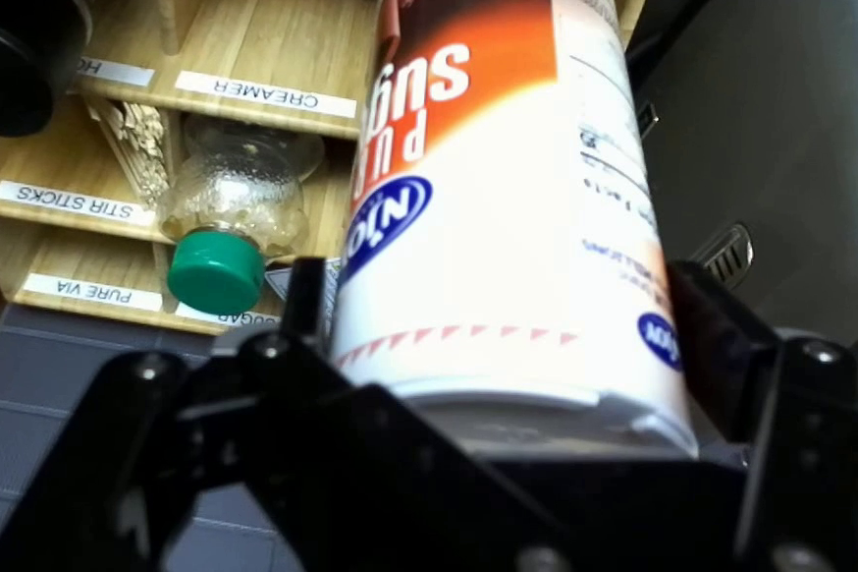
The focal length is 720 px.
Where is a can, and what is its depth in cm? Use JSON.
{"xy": [503, 308], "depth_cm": 13.1}
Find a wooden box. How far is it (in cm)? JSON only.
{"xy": [244, 8], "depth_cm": 37.4}
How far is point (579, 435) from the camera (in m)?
0.13
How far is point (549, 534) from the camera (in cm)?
7.3
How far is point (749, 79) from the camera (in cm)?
30.9
